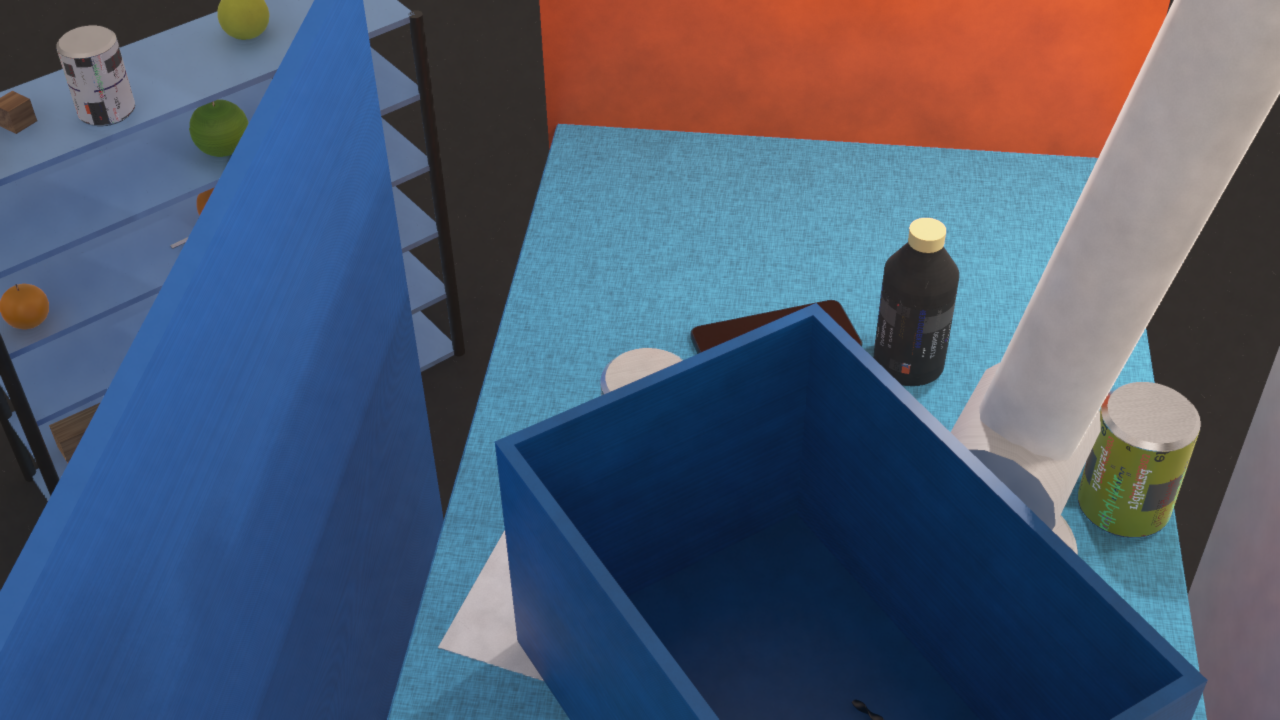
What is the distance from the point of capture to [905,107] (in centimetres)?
160.0

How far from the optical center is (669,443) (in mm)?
1116

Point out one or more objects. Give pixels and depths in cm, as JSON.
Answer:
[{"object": "can", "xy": [1138, 459], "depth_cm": 118.2}]

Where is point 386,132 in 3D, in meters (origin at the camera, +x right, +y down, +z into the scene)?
(-0.399, -0.358, 2.456)

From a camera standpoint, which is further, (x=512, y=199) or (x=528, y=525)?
(x=512, y=199)

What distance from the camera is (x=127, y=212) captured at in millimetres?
2107

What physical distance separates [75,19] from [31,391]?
1526 millimetres

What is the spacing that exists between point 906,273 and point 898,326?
53mm

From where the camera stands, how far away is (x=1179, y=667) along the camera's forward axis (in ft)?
2.930

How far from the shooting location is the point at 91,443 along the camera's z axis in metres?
1.098

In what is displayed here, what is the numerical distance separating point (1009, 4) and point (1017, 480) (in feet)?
2.009

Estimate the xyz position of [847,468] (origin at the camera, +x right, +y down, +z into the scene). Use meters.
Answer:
(0.154, 0.080, 1.157)

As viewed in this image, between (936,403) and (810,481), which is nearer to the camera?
(810,481)

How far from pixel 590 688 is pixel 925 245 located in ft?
1.565

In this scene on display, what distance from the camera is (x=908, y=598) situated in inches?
45.22

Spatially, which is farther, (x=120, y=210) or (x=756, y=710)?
(x=120, y=210)

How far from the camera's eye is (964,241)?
151.8cm

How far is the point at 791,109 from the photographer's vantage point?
1.620 m
